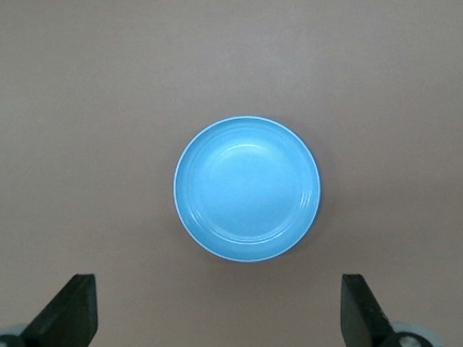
Measured sideways from the fingers, the position of the empty blue plate at 245,189 is 9 millimetres right.
Along the gripper's pointing direction, the empty blue plate at 245,189 lies ahead of the fingertips by 406 millimetres.
